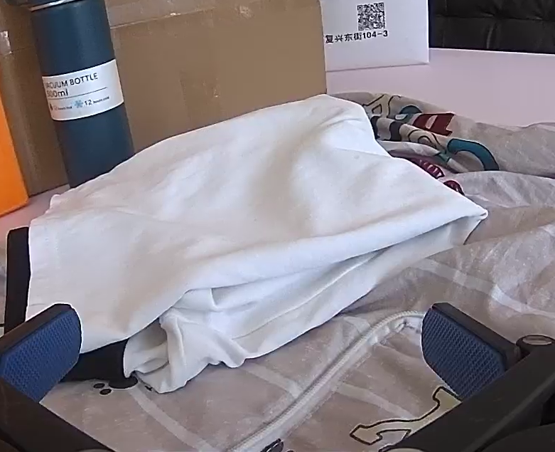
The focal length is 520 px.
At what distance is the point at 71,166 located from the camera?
1.416 feet

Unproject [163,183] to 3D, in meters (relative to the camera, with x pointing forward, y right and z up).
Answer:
(0.329, -0.072, 0.027)

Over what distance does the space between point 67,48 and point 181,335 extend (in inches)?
10.88

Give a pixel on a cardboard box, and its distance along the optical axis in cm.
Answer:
[194, 6], 52.6 cm

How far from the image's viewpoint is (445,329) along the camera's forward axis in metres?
0.117

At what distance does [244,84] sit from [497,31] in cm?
133.9

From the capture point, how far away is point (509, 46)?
1.558 m

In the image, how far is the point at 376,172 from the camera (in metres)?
0.289

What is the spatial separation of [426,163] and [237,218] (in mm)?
131

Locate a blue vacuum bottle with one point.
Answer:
(79, 63)

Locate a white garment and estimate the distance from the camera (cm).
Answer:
(251, 207), 29.8 cm

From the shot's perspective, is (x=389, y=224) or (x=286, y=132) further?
(x=286, y=132)

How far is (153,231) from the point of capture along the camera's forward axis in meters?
0.275

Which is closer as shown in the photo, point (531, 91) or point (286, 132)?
point (286, 132)

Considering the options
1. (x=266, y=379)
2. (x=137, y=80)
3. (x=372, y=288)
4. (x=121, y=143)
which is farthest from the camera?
(x=137, y=80)

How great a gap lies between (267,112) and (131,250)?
0.156 metres

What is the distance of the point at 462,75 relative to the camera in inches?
27.99

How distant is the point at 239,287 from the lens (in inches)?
9.36

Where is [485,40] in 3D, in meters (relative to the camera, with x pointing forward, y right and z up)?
(1.617, 0.708, 0.608)

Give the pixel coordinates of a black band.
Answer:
[14,275]

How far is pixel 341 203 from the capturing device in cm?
27.5
